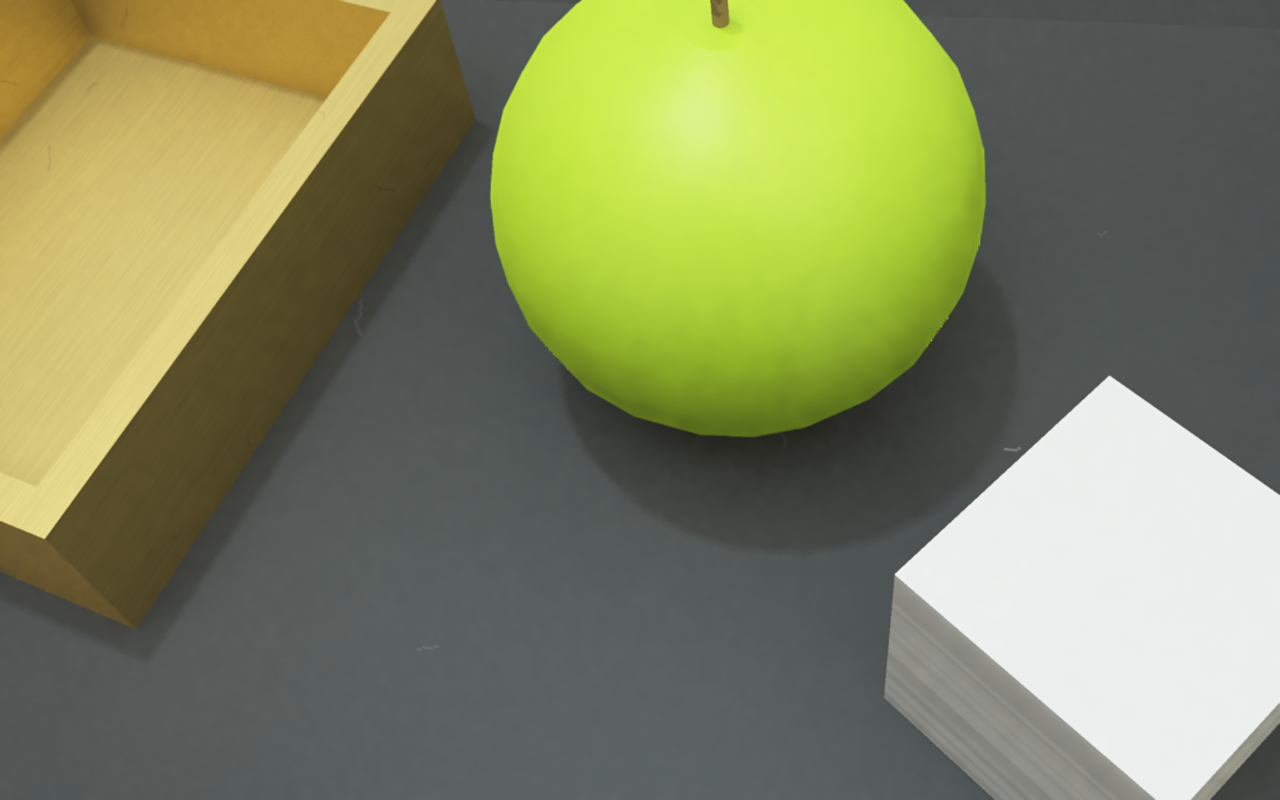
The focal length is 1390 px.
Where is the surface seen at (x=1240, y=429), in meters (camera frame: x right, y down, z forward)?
(0.101, 0.005, 0.235)

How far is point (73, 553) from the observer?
21.7 cm

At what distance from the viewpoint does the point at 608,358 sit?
20.7 centimetres

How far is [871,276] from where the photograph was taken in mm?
196

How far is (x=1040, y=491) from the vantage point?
0.606ft

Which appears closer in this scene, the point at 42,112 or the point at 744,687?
the point at 744,687

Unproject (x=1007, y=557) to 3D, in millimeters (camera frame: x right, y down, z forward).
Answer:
(48, 20, 180)

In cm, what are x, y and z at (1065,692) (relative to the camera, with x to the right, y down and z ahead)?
(5.2, 3.6, 17.0)

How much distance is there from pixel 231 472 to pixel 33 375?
0.049m

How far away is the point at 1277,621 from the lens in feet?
0.563

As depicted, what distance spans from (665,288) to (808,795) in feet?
0.261

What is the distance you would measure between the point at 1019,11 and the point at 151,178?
18.7 centimetres

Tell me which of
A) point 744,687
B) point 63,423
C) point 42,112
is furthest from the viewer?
point 42,112

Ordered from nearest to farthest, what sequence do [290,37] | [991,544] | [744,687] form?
[991,544], [744,687], [290,37]

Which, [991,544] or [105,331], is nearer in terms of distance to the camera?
[991,544]

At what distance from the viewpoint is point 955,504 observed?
0.234 metres

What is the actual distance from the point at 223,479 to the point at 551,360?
6.3 centimetres

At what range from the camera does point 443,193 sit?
0.937 ft

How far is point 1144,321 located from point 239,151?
0.185 metres

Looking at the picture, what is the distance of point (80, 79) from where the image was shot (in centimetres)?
31.3

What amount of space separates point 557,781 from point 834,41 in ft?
0.387

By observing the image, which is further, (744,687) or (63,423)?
(63,423)

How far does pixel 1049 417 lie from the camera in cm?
24.1
